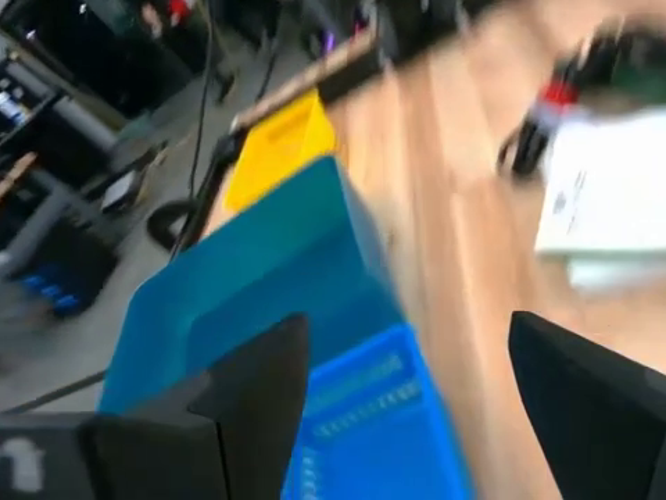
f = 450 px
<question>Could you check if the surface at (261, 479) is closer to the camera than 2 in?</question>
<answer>no</answer>
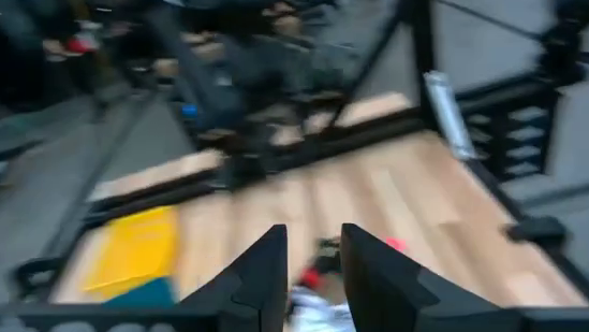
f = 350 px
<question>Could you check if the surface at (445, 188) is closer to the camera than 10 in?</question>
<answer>no</answer>
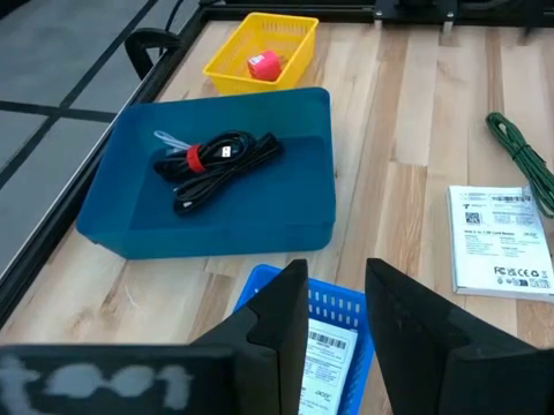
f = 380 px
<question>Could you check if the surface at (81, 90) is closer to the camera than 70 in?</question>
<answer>no</answer>
